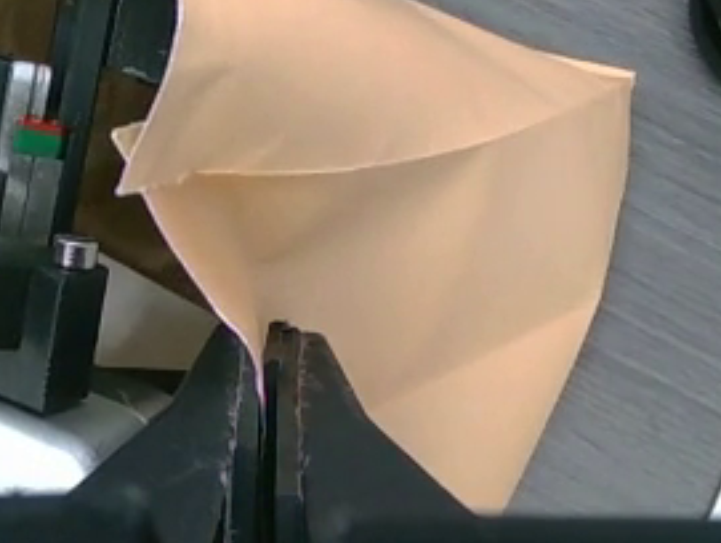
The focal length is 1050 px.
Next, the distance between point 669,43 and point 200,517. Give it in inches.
approx 14.0 inches

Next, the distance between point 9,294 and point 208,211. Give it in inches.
approx 1.6 inches

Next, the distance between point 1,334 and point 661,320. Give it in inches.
approx 10.6 inches

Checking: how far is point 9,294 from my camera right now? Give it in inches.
Maybe 6.2 inches.

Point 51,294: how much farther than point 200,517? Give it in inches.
Point 51,294 is 3.1 inches farther back.

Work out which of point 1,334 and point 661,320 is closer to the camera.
Point 1,334 is closest.

